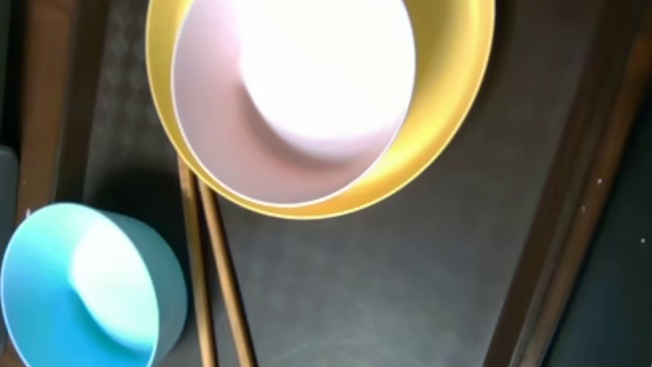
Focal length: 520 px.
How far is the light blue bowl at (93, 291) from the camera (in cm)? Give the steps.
Real size ≈ 11.6 cm
Opposite edges: (25, 363), (149, 228)
Size in the image = √((149 − 25)² + (363 − 228)²) = 183 px
Depth = focal length × real size / size in the image = 520 × 11.6 / 183 = 33.0 cm
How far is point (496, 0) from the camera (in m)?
0.24
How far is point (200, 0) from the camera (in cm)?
24.2
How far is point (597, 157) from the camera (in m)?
0.23
